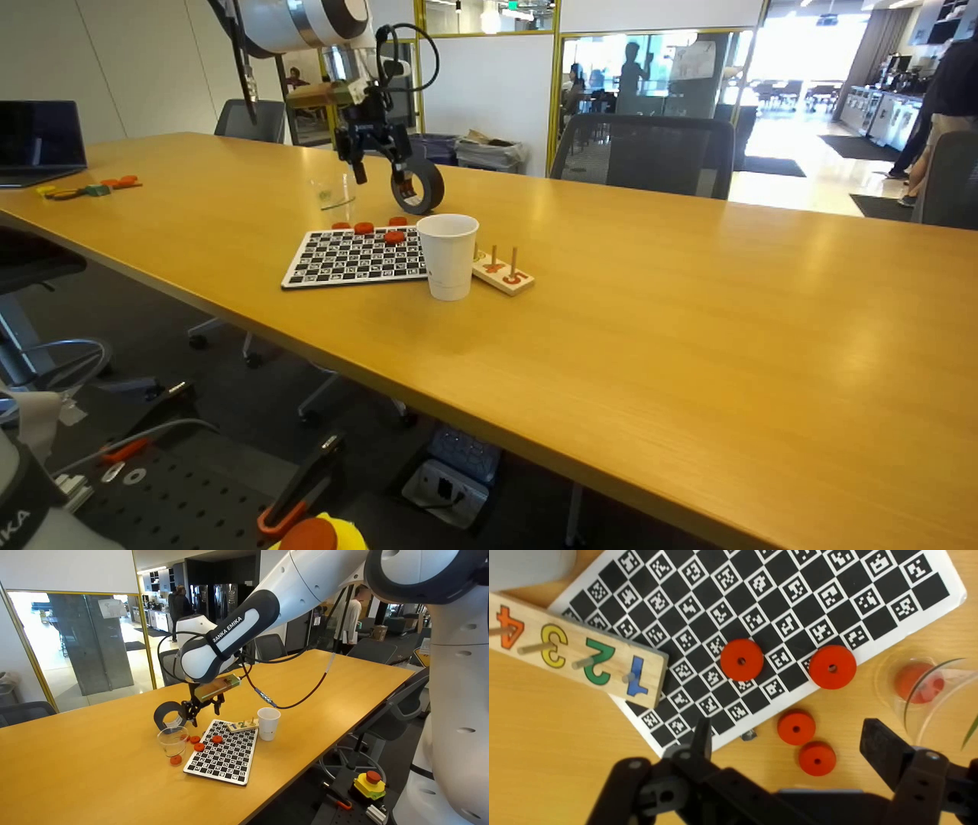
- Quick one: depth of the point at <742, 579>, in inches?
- Close to 9.0 in.
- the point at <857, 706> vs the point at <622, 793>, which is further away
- The point at <857, 706> is deeper.
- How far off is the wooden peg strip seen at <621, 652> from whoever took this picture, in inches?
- 9.8 in or so.
